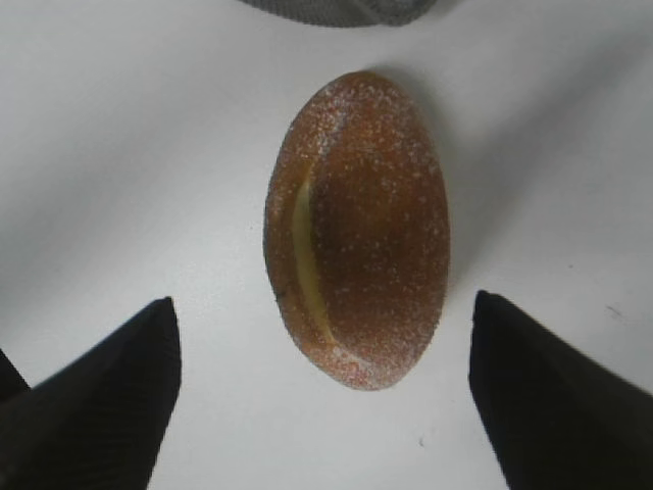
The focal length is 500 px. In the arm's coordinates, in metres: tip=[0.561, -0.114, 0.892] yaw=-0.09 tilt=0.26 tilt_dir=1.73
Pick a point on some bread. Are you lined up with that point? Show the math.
Bread: pixel (357, 232)
Spot straight below the gripper: (329, 288)
Error right in the picture ~ 0.008 m
Error up in the picture ~ 0.018 m
Picture right, in the arm's axes = (cos(yaw), sin(yaw)) = (cos(-0.09), sin(-0.09)) = (0.996, -0.090)
Picture up, in the arm's axes = (-sin(yaw), cos(yaw)) = (0.090, 0.996)
Move = error right * picture right + error up * picture up = 0.008 * (0.996, -0.090) + 0.018 * (0.090, 0.996) = (0.010, 0.017) m
New position = tip + move = (0.561, -0.114) + (0.010, 0.017) = (0.571, -0.097) m
Length of the move = sqrt(0.010**2 + 0.017**2) = 0.01972 m
Lined up (within 0.02 m)? 0.01972 < 0.02, so yes
